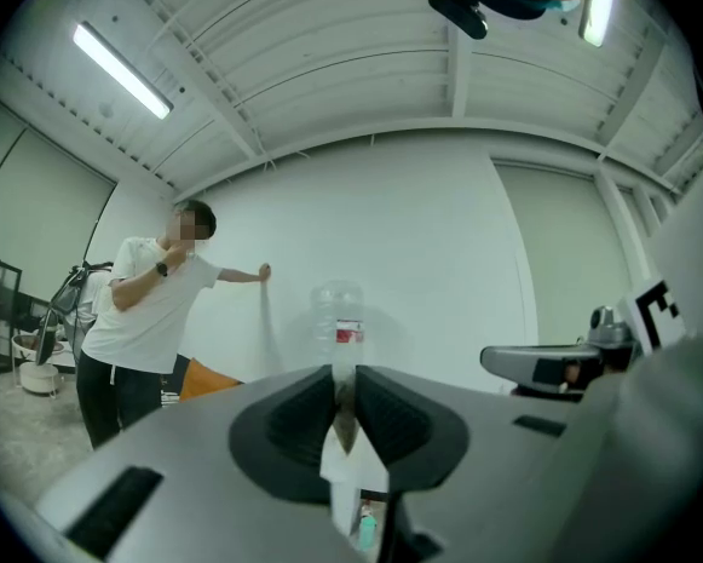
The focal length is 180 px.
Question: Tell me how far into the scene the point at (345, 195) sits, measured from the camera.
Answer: 134 centimetres

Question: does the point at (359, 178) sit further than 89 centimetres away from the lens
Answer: Yes

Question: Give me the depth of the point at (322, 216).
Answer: 134 centimetres

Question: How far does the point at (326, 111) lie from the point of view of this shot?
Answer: 128 centimetres

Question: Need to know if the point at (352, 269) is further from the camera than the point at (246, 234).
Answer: No

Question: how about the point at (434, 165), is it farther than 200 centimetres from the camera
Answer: No

